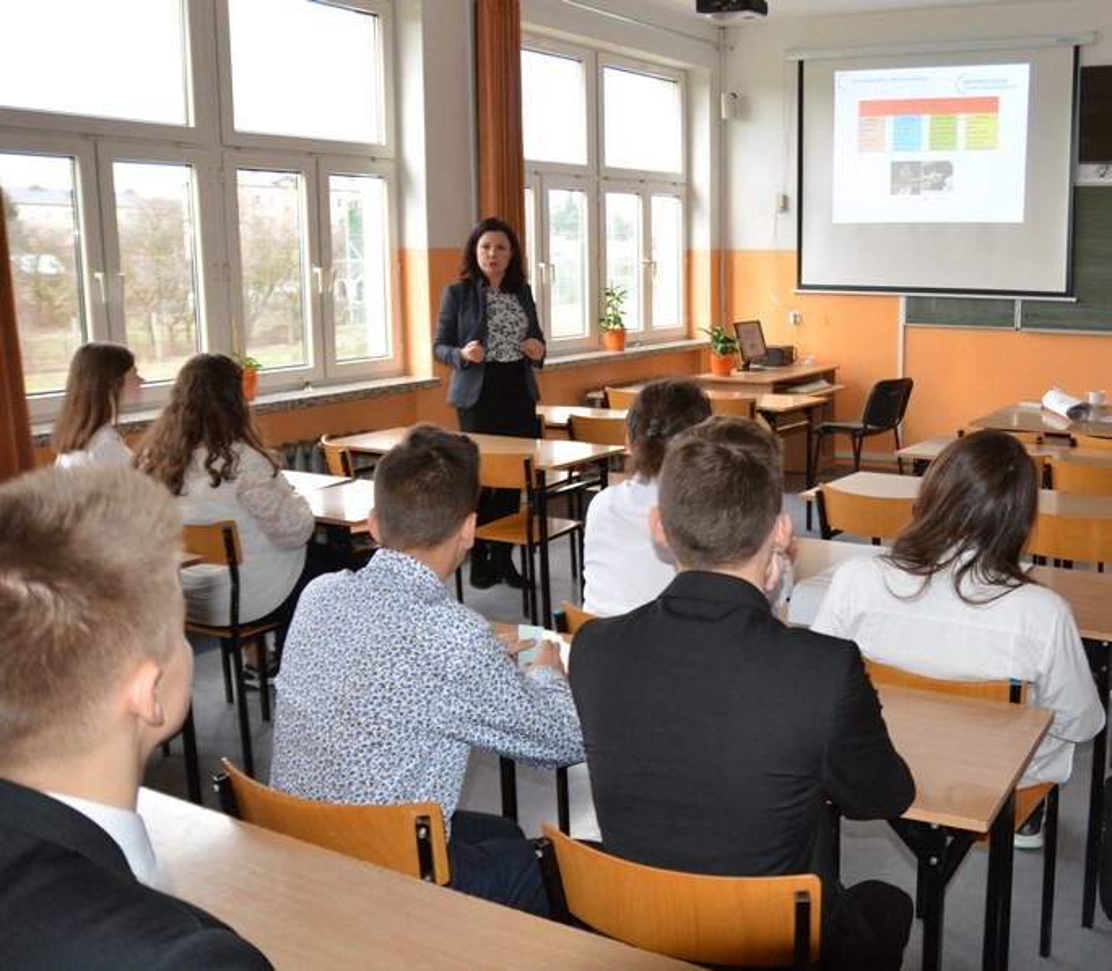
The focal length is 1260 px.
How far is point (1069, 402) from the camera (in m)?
5.996
